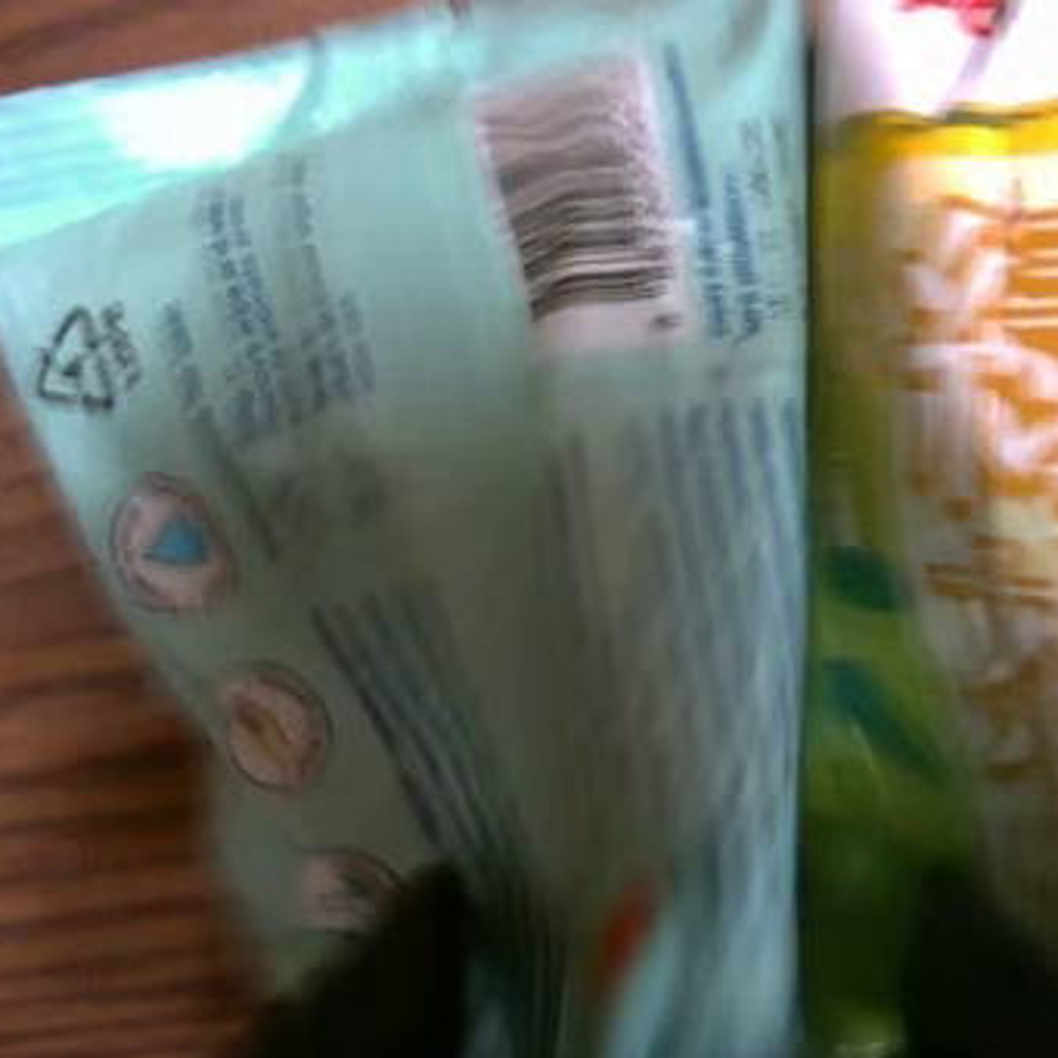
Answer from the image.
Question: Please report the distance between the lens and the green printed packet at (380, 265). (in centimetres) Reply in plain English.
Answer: The camera sees the green printed packet at (380, 265) at a depth of 9.4 centimetres.

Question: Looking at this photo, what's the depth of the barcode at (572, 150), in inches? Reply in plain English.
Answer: The barcode at (572, 150) sits 3.5 inches from the camera.

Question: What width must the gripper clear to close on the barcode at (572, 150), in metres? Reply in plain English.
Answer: To fit around the barcode at (572, 150), the fingers should spread 0.015 metres.

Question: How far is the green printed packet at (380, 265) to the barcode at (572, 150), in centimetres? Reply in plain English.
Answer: The Euclidean distance from the green printed packet at (380, 265) to the barcode at (572, 150) measures 2.1 centimetres.

